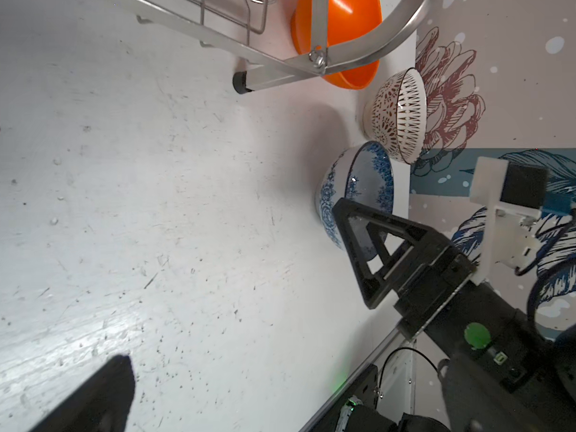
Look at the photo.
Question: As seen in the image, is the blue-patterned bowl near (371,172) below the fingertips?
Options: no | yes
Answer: no

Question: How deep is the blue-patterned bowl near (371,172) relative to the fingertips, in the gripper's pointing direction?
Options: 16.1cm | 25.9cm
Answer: 25.9cm

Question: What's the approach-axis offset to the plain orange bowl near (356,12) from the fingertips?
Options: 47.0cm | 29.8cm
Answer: 29.8cm

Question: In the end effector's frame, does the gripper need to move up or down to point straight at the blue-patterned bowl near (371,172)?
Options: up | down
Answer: down

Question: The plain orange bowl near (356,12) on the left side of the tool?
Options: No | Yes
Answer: No

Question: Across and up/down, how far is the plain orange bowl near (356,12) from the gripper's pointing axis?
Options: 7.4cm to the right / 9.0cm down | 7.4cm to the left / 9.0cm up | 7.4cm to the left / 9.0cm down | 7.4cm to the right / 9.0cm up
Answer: 7.4cm to the right / 9.0cm up

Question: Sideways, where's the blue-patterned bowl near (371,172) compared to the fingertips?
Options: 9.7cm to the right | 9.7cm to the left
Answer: 9.7cm to the right

